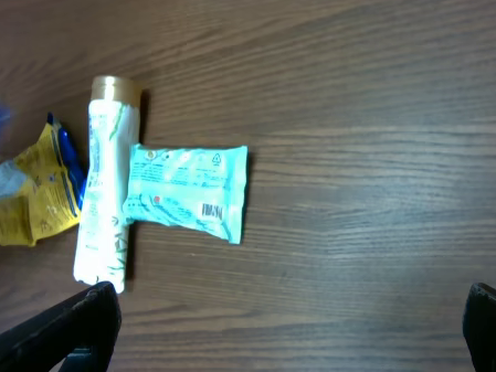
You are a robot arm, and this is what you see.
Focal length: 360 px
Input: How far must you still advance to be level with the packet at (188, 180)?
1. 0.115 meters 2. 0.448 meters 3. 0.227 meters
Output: 3
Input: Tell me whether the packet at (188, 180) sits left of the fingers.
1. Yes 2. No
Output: 1
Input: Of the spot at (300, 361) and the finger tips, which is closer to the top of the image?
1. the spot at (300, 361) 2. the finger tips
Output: 2
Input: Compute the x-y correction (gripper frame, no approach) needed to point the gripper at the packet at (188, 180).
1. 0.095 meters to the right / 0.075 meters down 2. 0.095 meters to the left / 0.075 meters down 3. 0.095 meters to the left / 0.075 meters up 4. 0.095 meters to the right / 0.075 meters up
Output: 2
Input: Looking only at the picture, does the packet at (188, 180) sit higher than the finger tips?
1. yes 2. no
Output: 1
